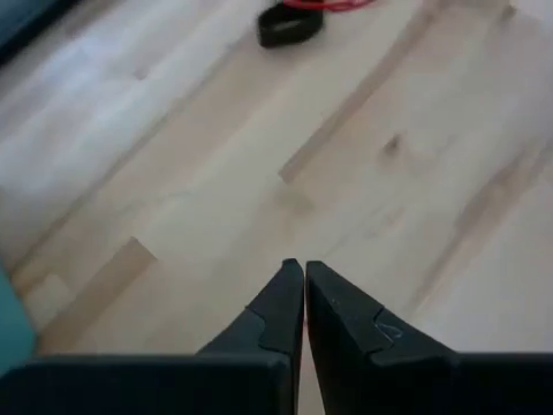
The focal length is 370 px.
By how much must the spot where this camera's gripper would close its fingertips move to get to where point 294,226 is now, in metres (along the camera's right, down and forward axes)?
(0.003, -0.008, 0.136)

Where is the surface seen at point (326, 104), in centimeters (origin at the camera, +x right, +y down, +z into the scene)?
(3.6, -7.5, 27.2)

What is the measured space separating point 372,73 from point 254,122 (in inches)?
3.77

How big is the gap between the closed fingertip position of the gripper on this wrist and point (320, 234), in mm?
136

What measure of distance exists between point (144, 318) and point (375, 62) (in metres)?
0.242

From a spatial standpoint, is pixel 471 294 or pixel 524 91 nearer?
pixel 471 294

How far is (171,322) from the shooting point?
0.232m

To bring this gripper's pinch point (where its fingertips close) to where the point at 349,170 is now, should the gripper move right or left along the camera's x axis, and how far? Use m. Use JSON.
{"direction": "right", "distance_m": 0.041}

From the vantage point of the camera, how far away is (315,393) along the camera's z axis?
21.5cm

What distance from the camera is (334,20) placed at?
11.56 inches

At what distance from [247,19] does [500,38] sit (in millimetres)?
193

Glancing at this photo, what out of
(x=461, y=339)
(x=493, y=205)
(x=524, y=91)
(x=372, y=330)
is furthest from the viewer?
(x=524, y=91)

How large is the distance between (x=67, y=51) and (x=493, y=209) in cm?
34.1

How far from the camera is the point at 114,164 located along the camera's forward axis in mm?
266

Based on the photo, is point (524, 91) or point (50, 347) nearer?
point (50, 347)

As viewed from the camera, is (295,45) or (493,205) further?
(295,45)

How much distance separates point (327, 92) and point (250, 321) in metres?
0.235

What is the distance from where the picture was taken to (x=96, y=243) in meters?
0.250

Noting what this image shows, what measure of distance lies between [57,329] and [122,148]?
0.425 feet

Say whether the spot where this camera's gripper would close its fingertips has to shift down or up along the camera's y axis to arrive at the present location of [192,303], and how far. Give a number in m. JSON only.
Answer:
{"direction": "down", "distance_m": 0.041}

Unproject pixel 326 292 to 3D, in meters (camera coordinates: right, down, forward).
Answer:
(0.011, 0.019, 0.084)

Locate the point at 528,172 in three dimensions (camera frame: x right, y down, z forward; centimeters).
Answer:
(16.7, -2.3, 24.8)

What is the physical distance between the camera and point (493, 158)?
0.253 metres

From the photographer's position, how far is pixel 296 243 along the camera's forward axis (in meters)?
0.242

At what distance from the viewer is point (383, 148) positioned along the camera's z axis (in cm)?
25.9

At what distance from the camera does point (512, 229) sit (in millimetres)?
238

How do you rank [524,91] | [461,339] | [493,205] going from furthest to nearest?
1. [524,91]
2. [493,205]
3. [461,339]
